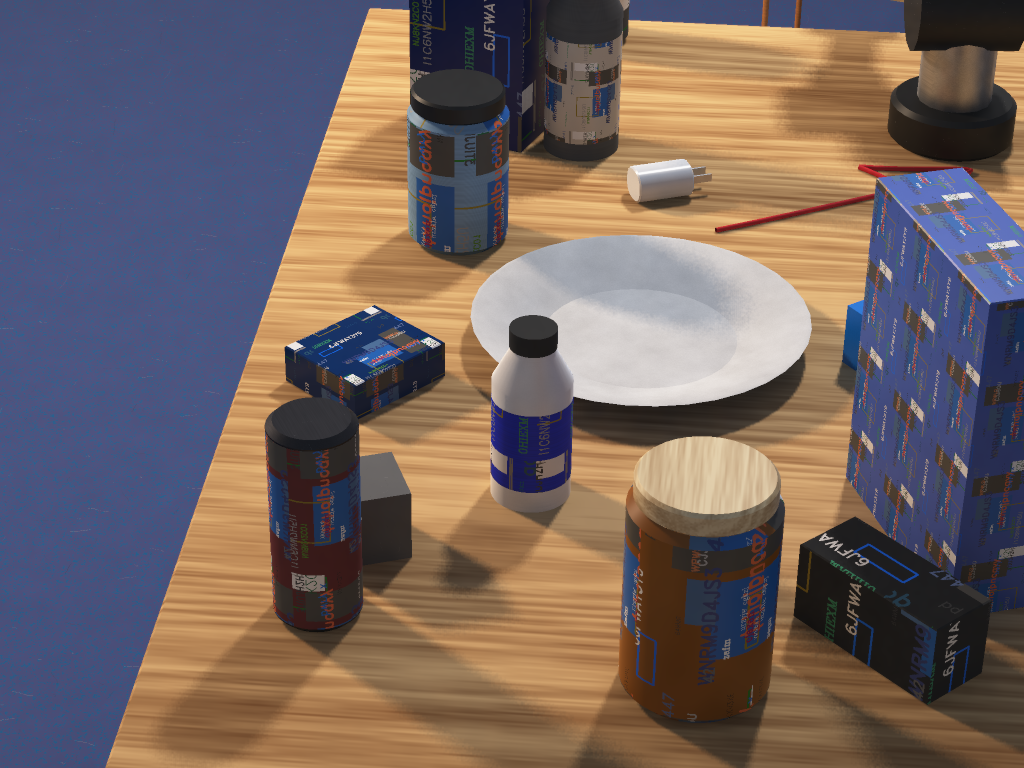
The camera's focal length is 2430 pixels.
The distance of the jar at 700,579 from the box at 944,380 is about 0.21 m.
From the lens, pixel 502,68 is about 1.93 m away.
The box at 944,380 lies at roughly 1.40 m from the camera.
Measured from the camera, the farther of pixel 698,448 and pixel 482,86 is pixel 482,86.
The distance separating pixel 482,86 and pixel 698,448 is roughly 0.53 m.
